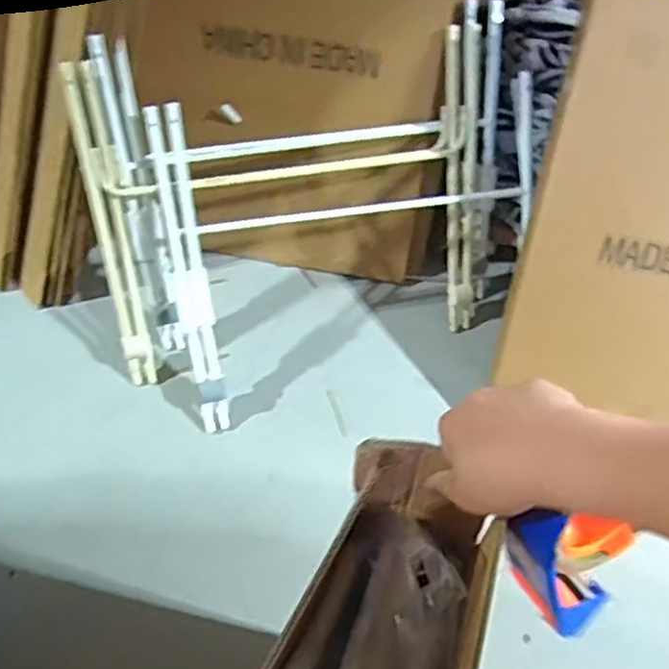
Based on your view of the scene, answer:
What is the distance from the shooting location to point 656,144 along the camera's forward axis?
3.869ft

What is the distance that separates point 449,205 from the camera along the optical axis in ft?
4.75

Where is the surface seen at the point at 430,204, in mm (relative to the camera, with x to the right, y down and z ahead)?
(202, -274, 1474)

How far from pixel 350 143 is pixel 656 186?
1.929 feet

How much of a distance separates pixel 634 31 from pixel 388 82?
47.2 cm

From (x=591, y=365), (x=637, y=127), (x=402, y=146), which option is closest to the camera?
(x=637, y=127)

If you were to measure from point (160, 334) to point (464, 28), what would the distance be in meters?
0.84

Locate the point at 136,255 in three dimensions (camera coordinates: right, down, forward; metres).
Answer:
(-0.383, -0.154, 1.370)

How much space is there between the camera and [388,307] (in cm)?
159.0

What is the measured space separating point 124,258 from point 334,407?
1.664 ft

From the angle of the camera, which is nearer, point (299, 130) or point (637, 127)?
point (637, 127)

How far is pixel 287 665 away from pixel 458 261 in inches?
43.54

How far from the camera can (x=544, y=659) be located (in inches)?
48.81

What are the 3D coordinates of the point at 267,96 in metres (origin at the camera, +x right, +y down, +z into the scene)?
(-0.137, -0.487, 1.446)

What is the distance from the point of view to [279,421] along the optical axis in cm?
140.5

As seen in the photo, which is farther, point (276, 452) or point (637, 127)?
point (276, 452)

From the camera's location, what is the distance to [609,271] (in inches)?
49.08

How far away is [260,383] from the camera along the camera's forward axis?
1430mm

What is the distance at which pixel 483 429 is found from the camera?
411mm

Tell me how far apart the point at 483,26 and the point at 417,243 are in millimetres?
444

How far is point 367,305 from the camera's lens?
1582 millimetres

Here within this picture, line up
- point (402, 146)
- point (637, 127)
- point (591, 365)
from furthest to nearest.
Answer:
point (402, 146) → point (591, 365) → point (637, 127)
